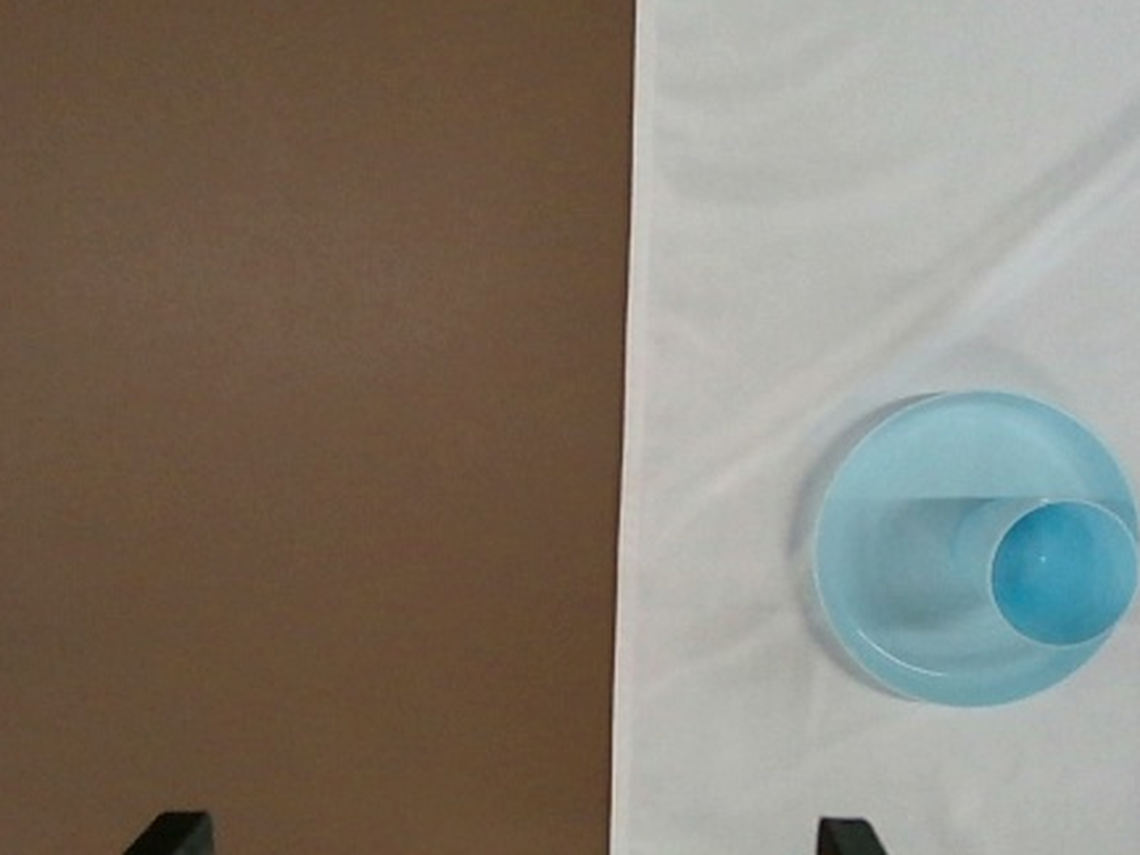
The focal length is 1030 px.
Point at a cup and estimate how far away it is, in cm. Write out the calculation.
Location: (1067, 568)
Endpoints: (961, 572), (1136, 572)
Size in pixels = 1136 - 961 = 175 px
Real size ≈ 9.7 cm
Distance from the camera = focal length · real size / size in pixels = 1030 · 9.7 / 175 = 57.1 cm
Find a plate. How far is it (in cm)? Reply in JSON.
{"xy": [906, 597], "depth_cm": 60.0}
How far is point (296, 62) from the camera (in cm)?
58.4
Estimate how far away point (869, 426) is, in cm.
59.3
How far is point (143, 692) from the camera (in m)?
0.633
